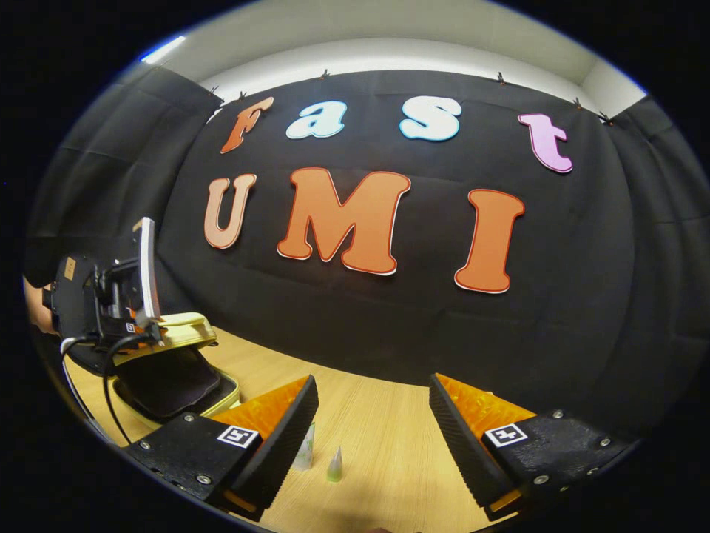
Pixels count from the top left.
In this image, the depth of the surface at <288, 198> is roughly 0.673 m.
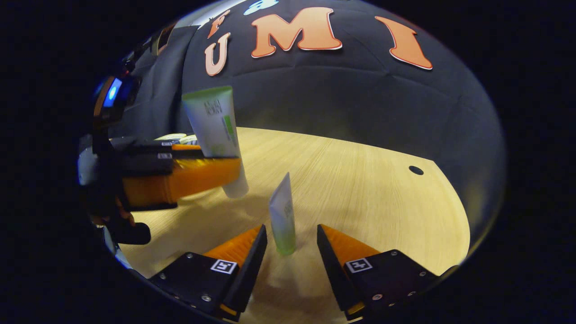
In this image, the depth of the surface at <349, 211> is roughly 0.232 m.
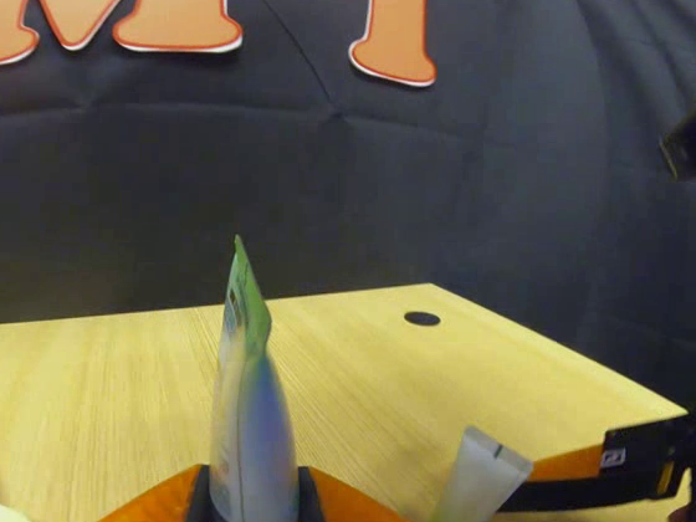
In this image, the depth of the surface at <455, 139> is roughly 0.655 m.
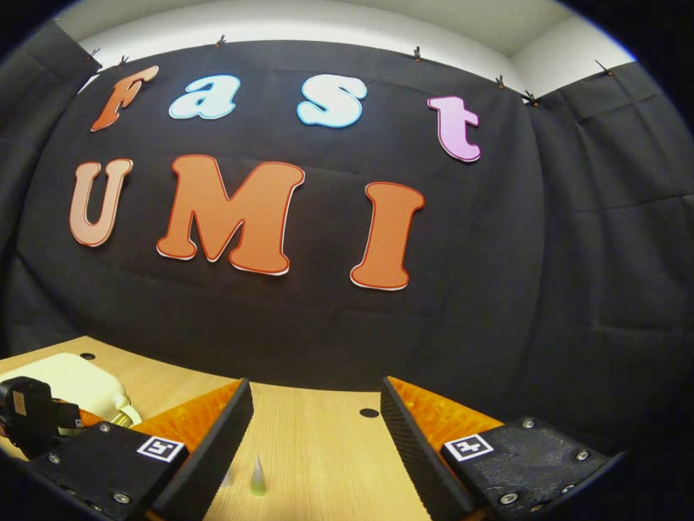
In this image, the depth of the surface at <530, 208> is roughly 0.686 m.
